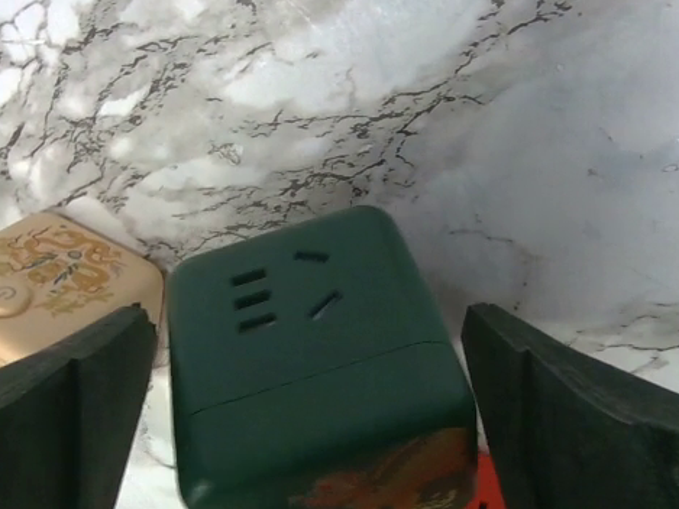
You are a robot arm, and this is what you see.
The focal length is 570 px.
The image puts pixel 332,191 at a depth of 6.2 inches.
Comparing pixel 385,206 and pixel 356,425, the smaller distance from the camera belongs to pixel 356,425.
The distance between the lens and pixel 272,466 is 3.9 inches.
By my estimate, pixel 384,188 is 6.0 inches from the camera.
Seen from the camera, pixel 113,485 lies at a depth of 5.0 inches.
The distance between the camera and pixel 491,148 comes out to 5.4 inches.
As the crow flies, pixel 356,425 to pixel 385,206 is 2.7 inches.
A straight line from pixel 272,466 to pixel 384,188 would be 3.1 inches long.
